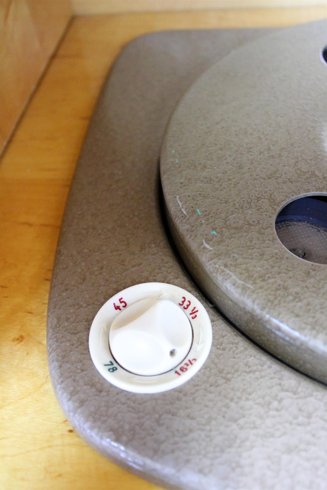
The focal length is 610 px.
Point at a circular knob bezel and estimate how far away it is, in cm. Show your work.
Position in the image: (153, 380)
Edges: (90, 355), (210, 323)
Size in the image = √((210 - 90)² + (355 - 323)²) = 124 px
True size ≈ 5.0 cm
Distance = focal length × true size / size in the image = 610 × 5.0 / 124 = 24.6 cm
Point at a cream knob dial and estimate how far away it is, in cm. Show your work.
Position in the image: (151, 337)
Edges: (112, 352), (189, 321)
Size in the image = √((189 - 112)² + (352 - 321)²) = 83 px
True size ≈ 3.3 cm
Distance = focal length × true size / size in the image = 610 × 3.3 / 83 = 24.3 cm
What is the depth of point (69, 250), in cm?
28.4
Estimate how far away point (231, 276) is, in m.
0.240
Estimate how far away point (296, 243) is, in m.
0.272
